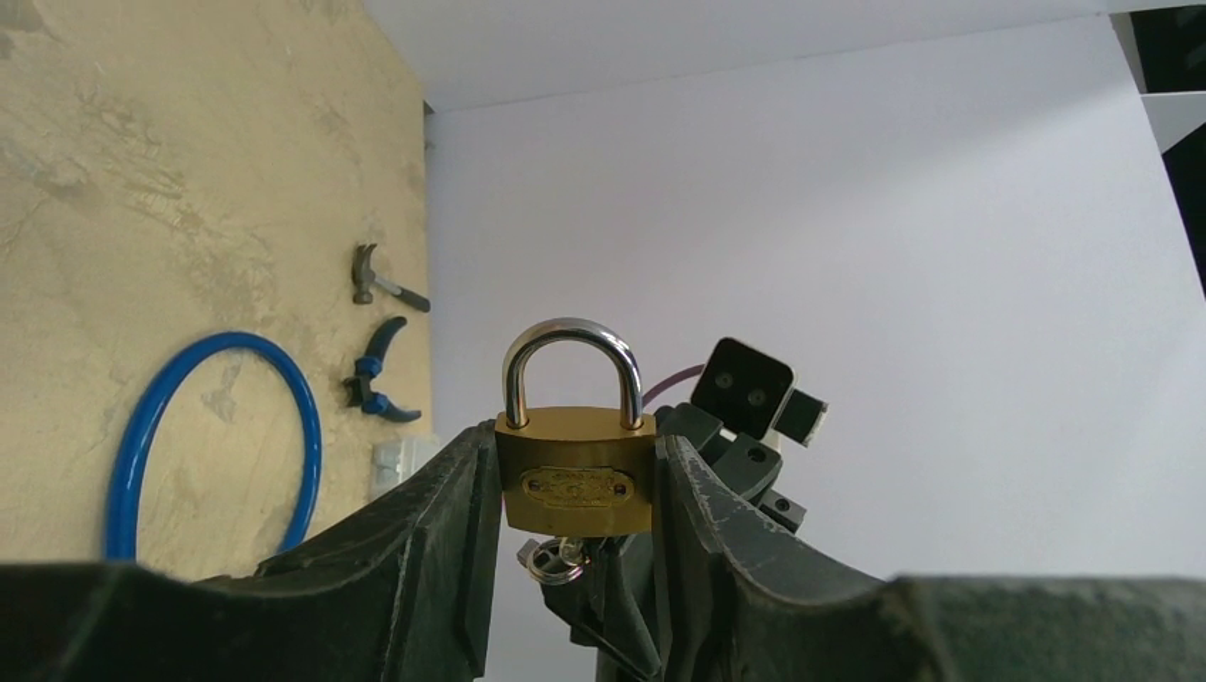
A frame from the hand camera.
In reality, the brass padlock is 4 cm wide.
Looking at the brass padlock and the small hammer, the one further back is the small hammer.
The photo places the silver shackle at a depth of 13 cm.
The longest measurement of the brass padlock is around 5 cm.
